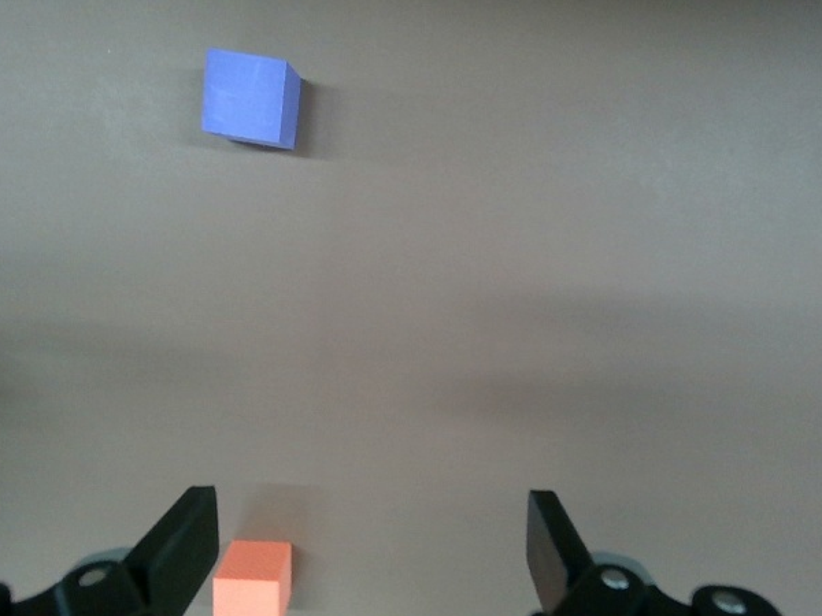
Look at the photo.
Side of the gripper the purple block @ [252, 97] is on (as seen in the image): left
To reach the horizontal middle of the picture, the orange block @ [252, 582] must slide right.
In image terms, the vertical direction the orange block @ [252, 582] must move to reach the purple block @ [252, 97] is up.
